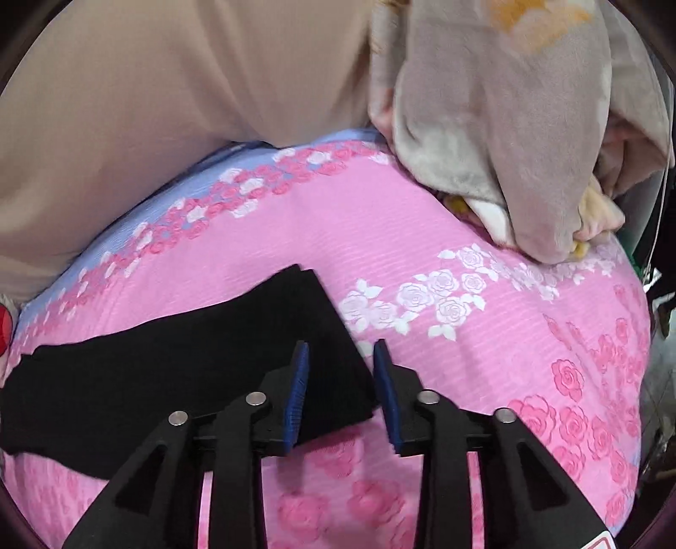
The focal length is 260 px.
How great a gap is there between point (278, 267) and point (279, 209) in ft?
0.311

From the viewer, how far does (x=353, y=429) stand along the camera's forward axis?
13.3 centimetres

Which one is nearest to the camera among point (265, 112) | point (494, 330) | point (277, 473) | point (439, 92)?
point (277, 473)

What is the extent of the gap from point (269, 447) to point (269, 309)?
0.131 metres

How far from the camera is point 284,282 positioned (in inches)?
7.77

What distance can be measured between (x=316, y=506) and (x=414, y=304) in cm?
14.6

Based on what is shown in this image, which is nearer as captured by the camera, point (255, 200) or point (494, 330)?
point (494, 330)

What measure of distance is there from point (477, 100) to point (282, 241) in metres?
0.268

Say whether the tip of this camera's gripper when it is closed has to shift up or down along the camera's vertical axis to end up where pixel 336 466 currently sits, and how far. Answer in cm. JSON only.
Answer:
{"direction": "down", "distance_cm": 6.5}

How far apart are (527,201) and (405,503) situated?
0.915 ft

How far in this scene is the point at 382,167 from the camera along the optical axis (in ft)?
1.002

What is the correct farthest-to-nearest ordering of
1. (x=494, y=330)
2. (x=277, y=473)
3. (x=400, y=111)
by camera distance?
(x=400, y=111) → (x=494, y=330) → (x=277, y=473)

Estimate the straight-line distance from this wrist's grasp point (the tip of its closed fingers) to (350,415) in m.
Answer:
0.037

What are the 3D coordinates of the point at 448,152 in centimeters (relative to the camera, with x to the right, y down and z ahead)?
(12.7, -15.3, 25.7)

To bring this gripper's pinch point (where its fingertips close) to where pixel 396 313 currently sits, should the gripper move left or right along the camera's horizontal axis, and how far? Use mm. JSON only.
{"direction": "right", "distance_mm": 38}

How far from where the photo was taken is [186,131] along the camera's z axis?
12.21 inches

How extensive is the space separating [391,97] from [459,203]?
17.3cm

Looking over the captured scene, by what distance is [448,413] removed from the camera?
67mm

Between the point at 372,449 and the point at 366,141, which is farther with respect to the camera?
the point at 366,141

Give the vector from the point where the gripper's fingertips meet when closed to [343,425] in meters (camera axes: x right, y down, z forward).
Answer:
(0.001, 0.042, 0.000)

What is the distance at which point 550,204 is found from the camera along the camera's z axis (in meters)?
0.184

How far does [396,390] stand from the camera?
82 millimetres

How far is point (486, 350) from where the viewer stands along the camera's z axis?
5.74 inches

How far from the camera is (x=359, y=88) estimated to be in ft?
1.081

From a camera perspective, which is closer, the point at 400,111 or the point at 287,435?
the point at 287,435

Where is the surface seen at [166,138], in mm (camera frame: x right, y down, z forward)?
(-273, -230, 297)

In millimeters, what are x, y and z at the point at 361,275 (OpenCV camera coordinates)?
(18, -7, 204)
